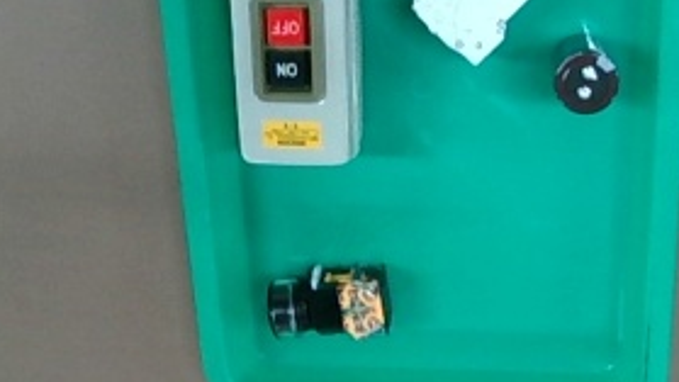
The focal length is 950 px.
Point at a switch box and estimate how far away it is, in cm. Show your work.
Pixel: (290, 8)
Edges: (233, 65), (357, 62)
Size in pixels = sqrt((357 - 233)^2 + (65 - 62)^2) = 124 px
Physical size: about 6.1 cm
Depth = focal length * physical size / size in pixels = 950 * 6.1 / 124 = 46.7 cm
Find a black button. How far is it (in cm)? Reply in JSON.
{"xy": [285, 64], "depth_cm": 46.0}
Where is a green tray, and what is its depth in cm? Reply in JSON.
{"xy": [517, 217], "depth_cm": 52.5}
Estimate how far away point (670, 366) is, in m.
0.513
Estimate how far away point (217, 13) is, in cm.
49.6
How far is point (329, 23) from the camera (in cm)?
45.4
